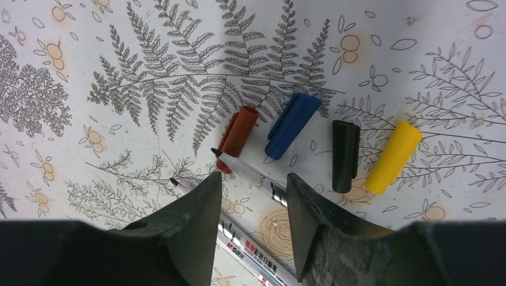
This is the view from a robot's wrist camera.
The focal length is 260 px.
| the pen at [236, 242] left or right of hand | Left |
| the yellow cap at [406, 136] left-right relation to gripper | Right |
